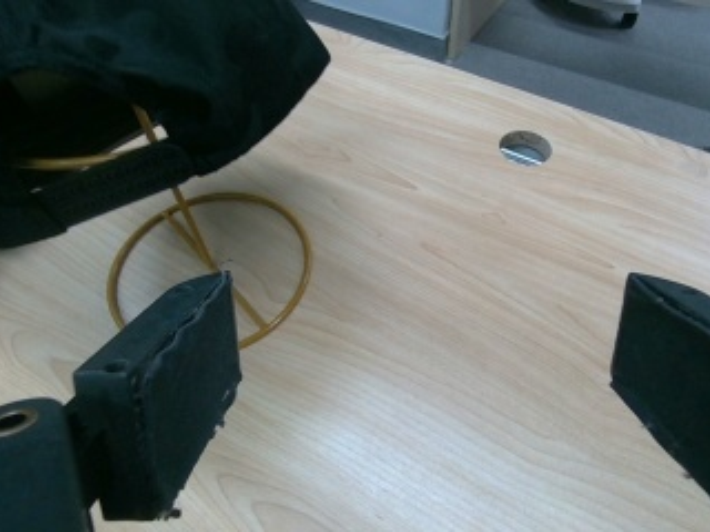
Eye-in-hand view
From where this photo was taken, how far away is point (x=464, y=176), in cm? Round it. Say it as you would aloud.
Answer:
Forty-four centimetres
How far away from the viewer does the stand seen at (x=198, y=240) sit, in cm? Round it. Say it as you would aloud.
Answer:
Thirty-seven centimetres
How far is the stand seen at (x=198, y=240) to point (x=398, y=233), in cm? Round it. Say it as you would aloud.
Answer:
Sixteen centimetres
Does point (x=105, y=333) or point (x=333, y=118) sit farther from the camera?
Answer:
Point (x=333, y=118)
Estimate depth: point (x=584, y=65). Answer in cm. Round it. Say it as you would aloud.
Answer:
One hundred fifty-four centimetres
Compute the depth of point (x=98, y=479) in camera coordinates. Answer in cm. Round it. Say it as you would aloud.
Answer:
Seven centimetres
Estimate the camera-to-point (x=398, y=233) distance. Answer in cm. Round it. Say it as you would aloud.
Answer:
Forty centimetres
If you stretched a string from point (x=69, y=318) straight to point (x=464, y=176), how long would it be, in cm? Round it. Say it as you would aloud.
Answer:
Thirty-four centimetres
